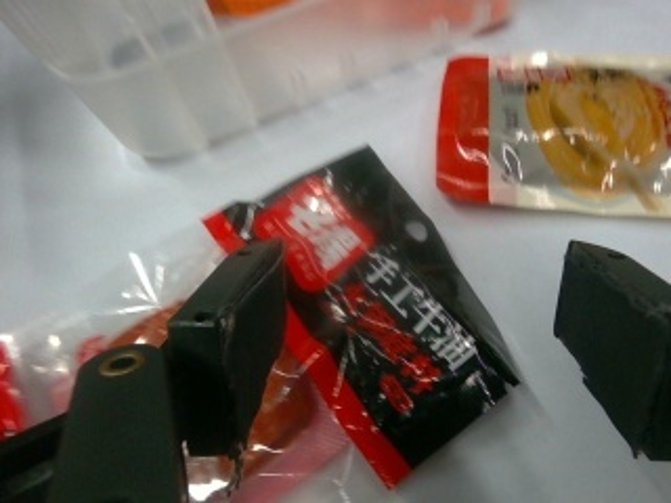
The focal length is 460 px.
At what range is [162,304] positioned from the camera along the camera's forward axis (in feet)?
0.57

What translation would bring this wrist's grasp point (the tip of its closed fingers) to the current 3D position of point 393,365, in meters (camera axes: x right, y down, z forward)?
(-0.003, 0.026, 0.018)

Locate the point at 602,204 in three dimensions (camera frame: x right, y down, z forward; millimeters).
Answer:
(97, -17, 156)

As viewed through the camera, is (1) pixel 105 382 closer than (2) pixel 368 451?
Yes

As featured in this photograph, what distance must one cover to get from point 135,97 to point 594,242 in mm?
181

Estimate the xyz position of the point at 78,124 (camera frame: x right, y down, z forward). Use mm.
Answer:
(-133, -66, 249)

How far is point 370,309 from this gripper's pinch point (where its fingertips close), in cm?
3.2

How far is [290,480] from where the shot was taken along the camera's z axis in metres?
0.13

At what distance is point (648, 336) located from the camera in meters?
0.07

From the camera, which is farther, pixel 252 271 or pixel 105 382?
pixel 252 271

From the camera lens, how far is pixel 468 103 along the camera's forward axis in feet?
0.60

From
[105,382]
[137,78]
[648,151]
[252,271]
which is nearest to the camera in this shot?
[105,382]

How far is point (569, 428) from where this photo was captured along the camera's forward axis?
124 mm

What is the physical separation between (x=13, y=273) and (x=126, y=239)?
4.7 centimetres

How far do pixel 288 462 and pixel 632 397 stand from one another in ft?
0.29

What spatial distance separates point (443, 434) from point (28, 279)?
17.3cm

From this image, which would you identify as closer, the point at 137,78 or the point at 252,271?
the point at 252,271

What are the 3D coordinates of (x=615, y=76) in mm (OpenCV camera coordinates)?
(117, -73, 179)

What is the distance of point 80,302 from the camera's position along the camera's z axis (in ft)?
0.60

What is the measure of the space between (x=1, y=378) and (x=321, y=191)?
0.388ft

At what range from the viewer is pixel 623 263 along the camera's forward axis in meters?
0.09

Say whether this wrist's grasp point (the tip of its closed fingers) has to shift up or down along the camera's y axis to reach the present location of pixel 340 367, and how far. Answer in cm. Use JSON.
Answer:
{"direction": "down", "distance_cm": 2.7}

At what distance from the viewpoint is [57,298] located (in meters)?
0.18

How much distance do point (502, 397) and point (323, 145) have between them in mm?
134

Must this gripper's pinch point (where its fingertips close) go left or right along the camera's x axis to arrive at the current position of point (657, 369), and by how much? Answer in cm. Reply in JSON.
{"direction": "right", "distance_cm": 3.1}

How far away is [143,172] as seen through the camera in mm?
218

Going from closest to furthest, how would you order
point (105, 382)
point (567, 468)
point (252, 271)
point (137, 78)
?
1. point (105, 382)
2. point (252, 271)
3. point (567, 468)
4. point (137, 78)
